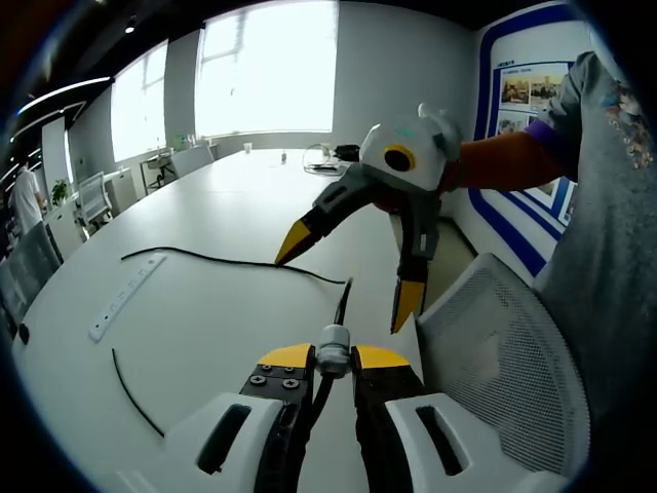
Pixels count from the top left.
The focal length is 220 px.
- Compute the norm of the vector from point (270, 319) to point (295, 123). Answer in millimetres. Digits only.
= 2307
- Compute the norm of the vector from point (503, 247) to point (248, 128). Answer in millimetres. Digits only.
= 2851
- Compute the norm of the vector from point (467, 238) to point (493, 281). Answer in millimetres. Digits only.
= 2126
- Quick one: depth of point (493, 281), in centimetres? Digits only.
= 22.7
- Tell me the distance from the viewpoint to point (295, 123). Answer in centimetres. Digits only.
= 207.5
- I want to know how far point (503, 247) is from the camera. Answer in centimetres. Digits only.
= 132.5
